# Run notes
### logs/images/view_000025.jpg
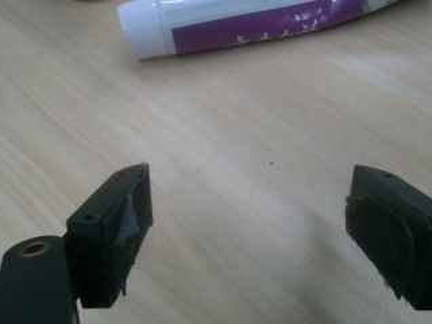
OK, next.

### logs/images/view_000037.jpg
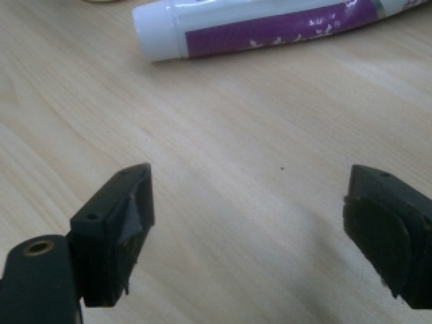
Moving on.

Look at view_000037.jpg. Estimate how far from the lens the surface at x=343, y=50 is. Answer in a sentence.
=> The z-distance from the camera to the surface at x=343, y=50 is 6.2 inches.
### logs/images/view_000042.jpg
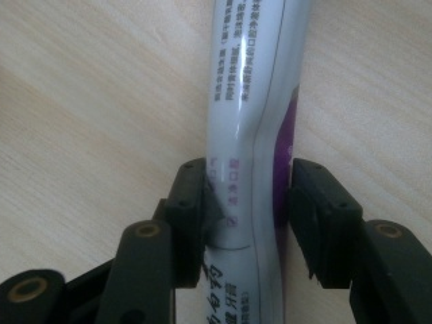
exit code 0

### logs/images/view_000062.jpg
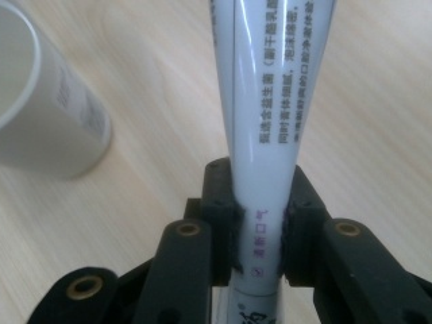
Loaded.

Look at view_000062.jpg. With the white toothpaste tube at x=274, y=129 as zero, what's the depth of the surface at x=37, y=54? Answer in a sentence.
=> Along the depth axis, the surface at x=37, y=54 lies beyond the white toothpaste tube at x=274, y=129 by 2.7 inches.
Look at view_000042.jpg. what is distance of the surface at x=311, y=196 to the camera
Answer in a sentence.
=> From where the picture was taken, the surface at x=311, y=196 is about 3.0 inches away.
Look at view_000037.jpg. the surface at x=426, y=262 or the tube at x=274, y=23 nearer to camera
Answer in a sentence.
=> Looking at the surface at x=426, y=262 and the tube at x=274, y=23, what sits nearer the lens is the surface at x=426, y=262.
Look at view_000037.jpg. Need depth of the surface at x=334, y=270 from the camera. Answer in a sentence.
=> The distance from the camera to the surface at x=334, y=270 is 4.4 inches.
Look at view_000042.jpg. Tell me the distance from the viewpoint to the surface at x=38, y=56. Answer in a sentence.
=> The estimated depth of the surface at x=38, y=56 from the camera is 4.9 inches.
